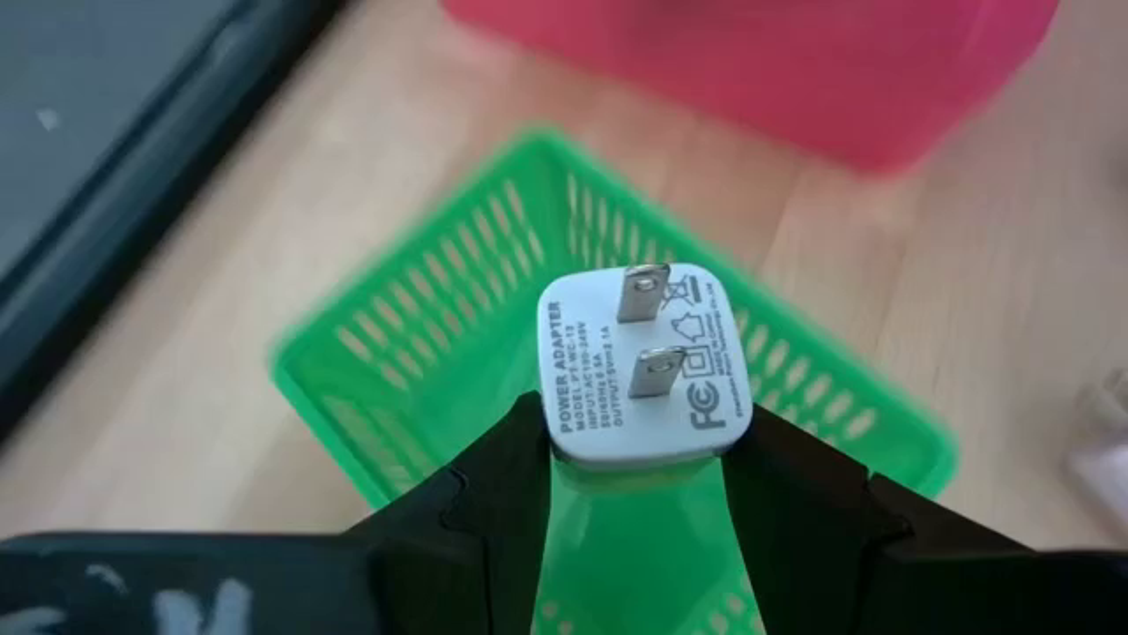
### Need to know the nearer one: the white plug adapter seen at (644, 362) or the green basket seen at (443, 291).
the white plug adapter

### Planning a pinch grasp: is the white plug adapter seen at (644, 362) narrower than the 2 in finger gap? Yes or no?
yes

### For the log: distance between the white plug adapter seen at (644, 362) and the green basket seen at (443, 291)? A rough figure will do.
12 cm

